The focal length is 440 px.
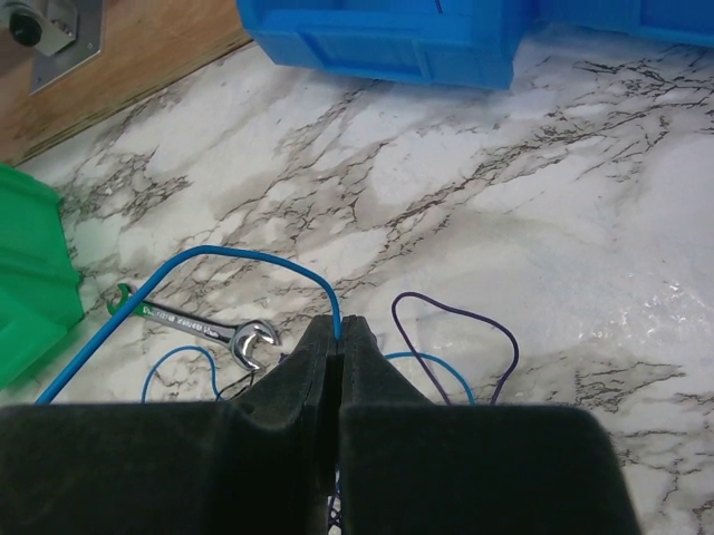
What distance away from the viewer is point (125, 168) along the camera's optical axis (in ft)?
1.16

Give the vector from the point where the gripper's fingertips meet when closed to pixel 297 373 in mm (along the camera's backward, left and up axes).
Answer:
(57, 7, -2)

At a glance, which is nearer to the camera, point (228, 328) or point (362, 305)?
point (362, 305)

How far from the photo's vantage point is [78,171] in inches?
15.03

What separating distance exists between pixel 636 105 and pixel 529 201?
0.07 meters

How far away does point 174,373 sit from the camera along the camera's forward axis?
278 mm

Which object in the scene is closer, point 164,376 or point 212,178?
point 164,376

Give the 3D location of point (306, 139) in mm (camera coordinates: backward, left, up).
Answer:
(-283, 35, 84)

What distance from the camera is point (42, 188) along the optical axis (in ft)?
1.19

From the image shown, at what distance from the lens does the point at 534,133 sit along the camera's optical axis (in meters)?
0.22

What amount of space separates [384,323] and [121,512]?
0.20 meters

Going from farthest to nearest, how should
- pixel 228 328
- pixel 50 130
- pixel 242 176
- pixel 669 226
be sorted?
pixel 50 130 > pixel 242 176 > pixel 228 328 > pixel 669 226

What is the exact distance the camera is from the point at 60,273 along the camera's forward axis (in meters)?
0.32

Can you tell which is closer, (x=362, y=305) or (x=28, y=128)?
(x=362, y=305)

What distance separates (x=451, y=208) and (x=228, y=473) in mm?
207

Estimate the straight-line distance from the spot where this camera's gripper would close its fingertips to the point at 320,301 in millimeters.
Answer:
101

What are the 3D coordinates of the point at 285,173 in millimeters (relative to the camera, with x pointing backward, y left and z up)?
(-283, 48, 62)

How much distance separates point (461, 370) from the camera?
20.7 cm

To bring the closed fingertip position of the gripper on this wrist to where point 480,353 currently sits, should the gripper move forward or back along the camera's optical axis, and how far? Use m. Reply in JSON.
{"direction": "forward", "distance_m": 0.056}

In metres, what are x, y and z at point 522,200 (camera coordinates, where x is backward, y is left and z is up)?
(-0.216, -0.080, 0.035)

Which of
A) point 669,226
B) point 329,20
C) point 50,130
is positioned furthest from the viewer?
point 50,130

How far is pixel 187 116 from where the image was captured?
0.34 m

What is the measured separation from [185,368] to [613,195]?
257 mm

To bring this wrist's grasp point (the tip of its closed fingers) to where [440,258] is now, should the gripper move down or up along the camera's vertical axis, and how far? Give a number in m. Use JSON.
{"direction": "up", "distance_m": 0.026}

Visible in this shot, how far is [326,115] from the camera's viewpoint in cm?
28.1

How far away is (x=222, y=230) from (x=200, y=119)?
101 millimetres

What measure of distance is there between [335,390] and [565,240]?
0.15 metres
